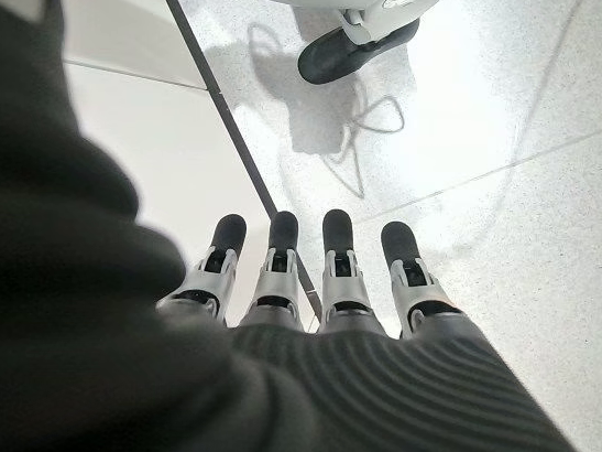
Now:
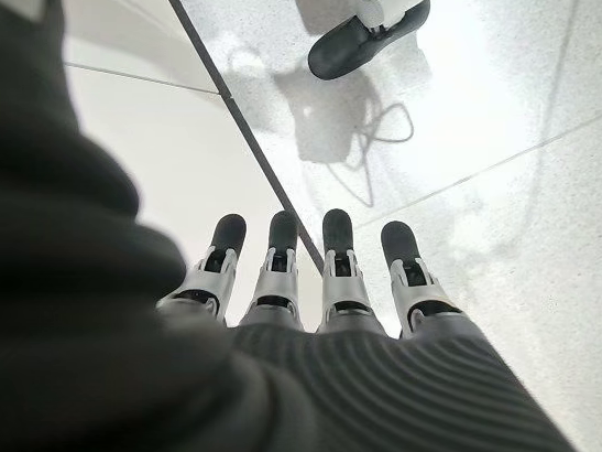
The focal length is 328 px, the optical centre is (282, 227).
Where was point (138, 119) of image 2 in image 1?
[123, 116]
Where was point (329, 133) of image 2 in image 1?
[315, 137]
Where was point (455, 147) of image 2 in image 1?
[433, 160]
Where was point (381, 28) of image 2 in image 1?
[369, 42]
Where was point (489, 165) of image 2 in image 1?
[463, 181]
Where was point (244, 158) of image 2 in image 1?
[229, 156]
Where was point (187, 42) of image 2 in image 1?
[178, 36]
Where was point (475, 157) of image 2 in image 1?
[452, 171]
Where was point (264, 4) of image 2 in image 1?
[259, 3]
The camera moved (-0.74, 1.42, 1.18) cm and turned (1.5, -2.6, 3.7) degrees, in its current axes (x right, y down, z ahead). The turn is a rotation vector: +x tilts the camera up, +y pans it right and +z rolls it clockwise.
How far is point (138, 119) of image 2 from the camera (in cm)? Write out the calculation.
In image 1: (123, 116)
Lens distortion: small
Without the rotation = (123, 116) rotated by (-1.5, 2.6, -3.7) degrees = (136, 137)
Parallax in y = 137 − 119 = 18 px
Pixels from centre = 137 − 227 = -90 px
Depth = (focal length × move down − pixels from centre × move ahead) / parallax = (328 × 1.42 − (-90) × 1.18) / 18 = (465.76 − (-106.2)) / 18 = 571.96 / 18 = 31.8 cm
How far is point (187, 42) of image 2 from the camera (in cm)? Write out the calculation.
In image 1: (178, 36)
Lens distortion: small
Without the rotation = (178, 36) rotated by (-1.5, 2.6, -3.7) degrees = (184, 56)
Parallax in y = 56 − 42 = 14 px
Pixels from centre = 56 − 227 = -171 px
Depth = (focal length × move down − pixels from centre × move ahead) / parallax = (328 × 1.42 − (-171) × 1.18) / 14 = (465.76 − (-201.78)) / 14 = 667.54 / 14 = 47.7 cm
